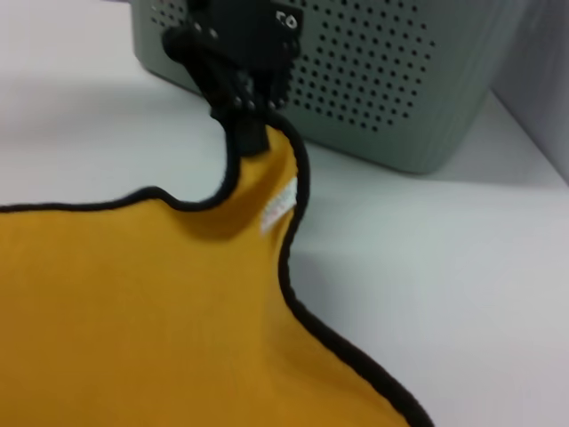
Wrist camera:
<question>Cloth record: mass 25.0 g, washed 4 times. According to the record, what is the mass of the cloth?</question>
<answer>25.0 g</answer>
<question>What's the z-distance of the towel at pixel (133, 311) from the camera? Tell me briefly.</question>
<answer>Approximately 0.303 m.</answer>
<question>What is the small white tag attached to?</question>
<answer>The yellow cloth, near its raised corner.</answer>
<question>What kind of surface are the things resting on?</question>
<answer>They are on a plain white surface.</answer>
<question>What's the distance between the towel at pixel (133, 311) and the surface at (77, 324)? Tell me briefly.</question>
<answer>0.029 m</answer>
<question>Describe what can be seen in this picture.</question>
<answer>A mustard-yellow cloth with a black edge is spread in the foreground, and one corner is raised at a black gripper. A small white tag is attached near that corner. Behind it is a grey-green container with rows of small holes, all on a white surface.</answer>
